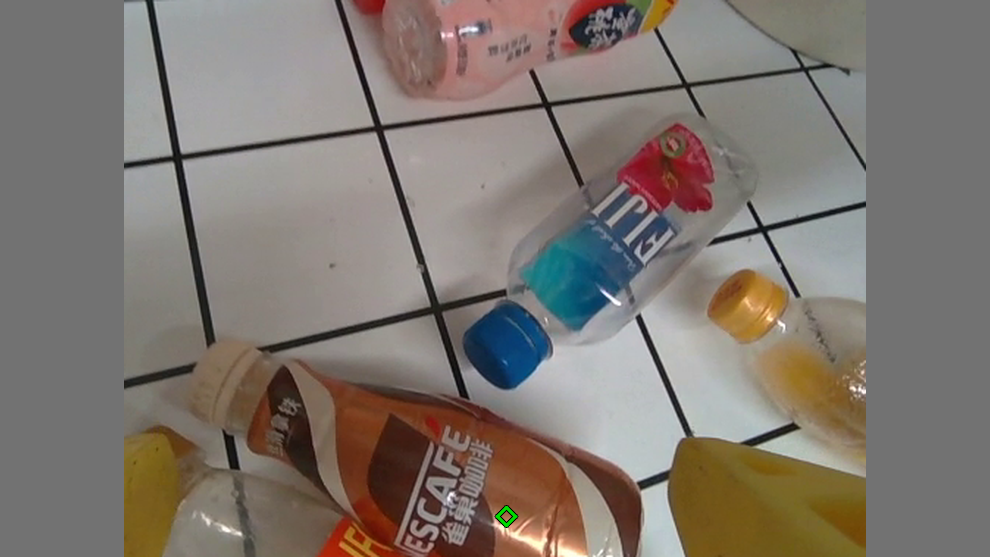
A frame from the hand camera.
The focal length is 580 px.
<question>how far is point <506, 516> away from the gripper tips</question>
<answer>Approximately 0.109m.</answer>
